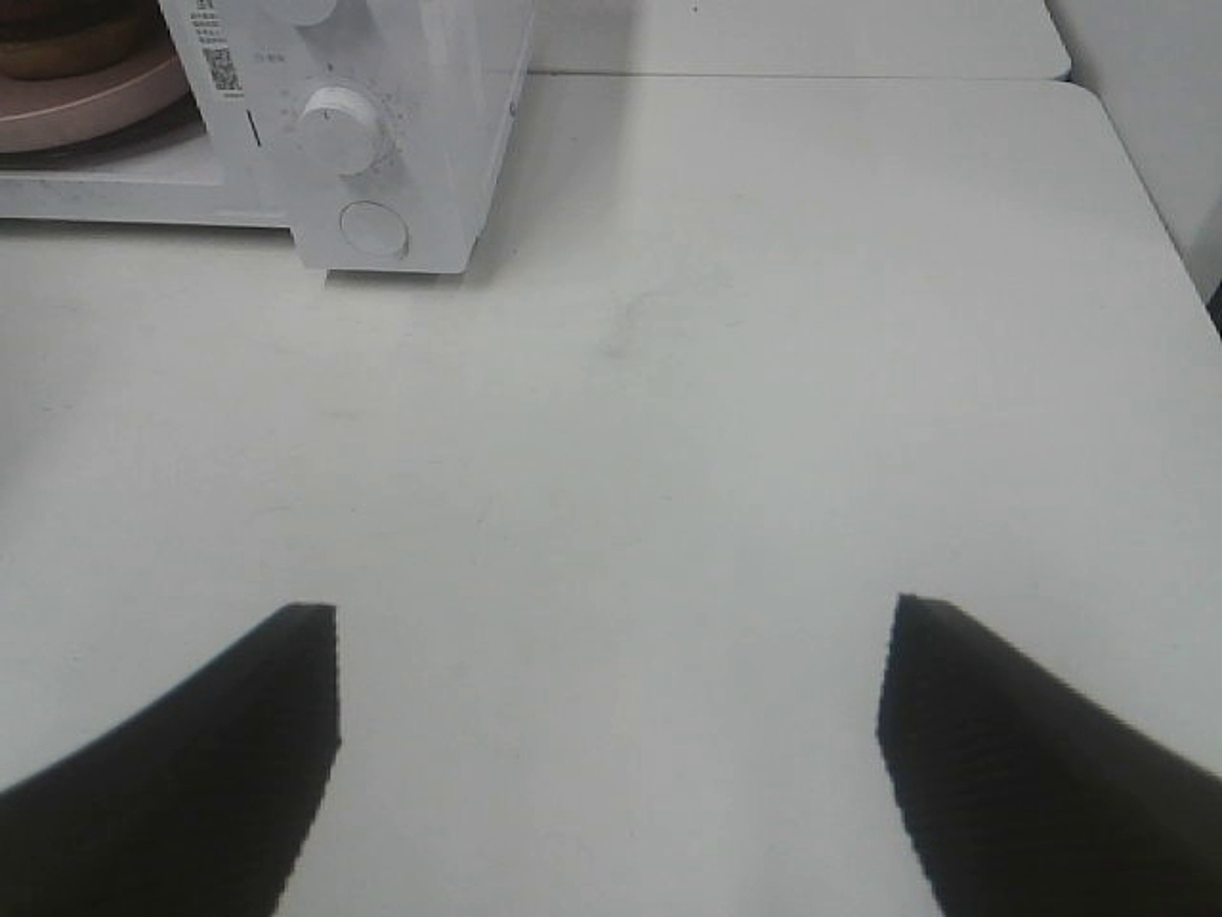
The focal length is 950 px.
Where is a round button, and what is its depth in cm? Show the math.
Position in the image: (340, 134)
Endpoints: (319, 161), (365, 100)
Size in the image = √((365 - 319)² + (161 - 100)²) = 76 px
Actual size ≈ 3.7 cm
Depth = focal length × actual size / size in the image = 950 × 3.7 / 76 = 46.2 cm
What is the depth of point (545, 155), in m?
0.634
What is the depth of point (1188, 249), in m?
0.553
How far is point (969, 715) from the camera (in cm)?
9.7
